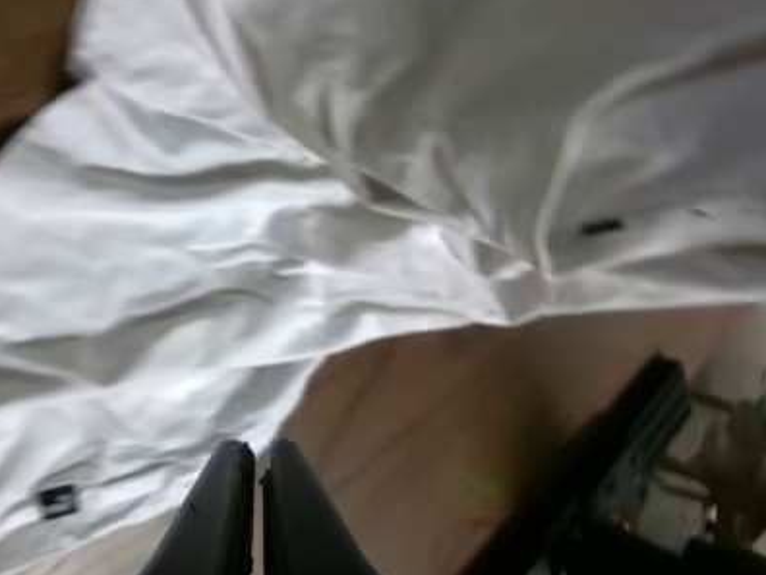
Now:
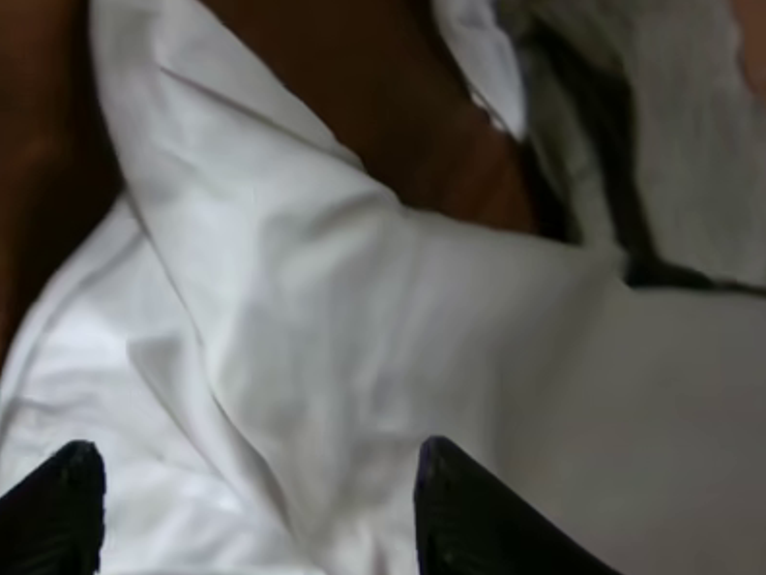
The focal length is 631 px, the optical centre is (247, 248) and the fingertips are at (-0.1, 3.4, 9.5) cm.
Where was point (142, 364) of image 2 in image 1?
out of view
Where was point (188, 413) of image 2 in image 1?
[209, 14]
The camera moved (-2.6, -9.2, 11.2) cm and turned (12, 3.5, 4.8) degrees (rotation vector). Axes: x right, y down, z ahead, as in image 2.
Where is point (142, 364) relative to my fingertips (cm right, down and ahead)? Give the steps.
Match in image 1: out of view, so can't triangulate
Depth ≈ 19.3 cm
Right of the camera = (x − centre x) × depth / focal length = (142 − 247) × 19.3 / 631 = -3.2 cm
Down from the camera = (y − centre y) × depth / focal length = (364 − 248) × 19.3 / 631 = 3.5 cm
From the fingertips = (right, down, depth) − fingertips = (-3.2, 3.5, 19.3) − (-0.1, 3.4, 9.5) = (-3.1, 0.1, 9.8) cm
Would the fingertips close on that exact spot? no
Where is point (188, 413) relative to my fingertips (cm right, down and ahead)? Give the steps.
Match in image 1: (209, 14)
Lens distortion: small
With the camera's turn undone = (209, 14) rotated by (-12, -3.5, -4.8) degrees = (160, 160)
Shift in y = 160 − 413 = -253 px
Pixels from centre = 160 − 248 = -88 px
Depth = (focal length × move down − pixels from centre × move ahead) / shift = (631 × (-9.2) − (-88) × 11.2) / (-253) = (-5805.2 − (-985.6)) / (-253) = -4819.6 / (-253) = 19.0 cm
Right of the camera = (x − centre x) × depth / focal length = (188 − 247) × 19.0 / 631 = -1.8 cm
Down from the camera = (y − centre y) × depth / focal length = (413 − 248) × 19.0 / 631 = 5.0 cm
From the fingertips = (right, down, depth) − fingertips = (-1.8, 5.0, 19.0) − (-0.1, 3.4, 9.5) = (-1.7, 1.6, 9.5) cm
Would the fingertips close on that exact spot? no
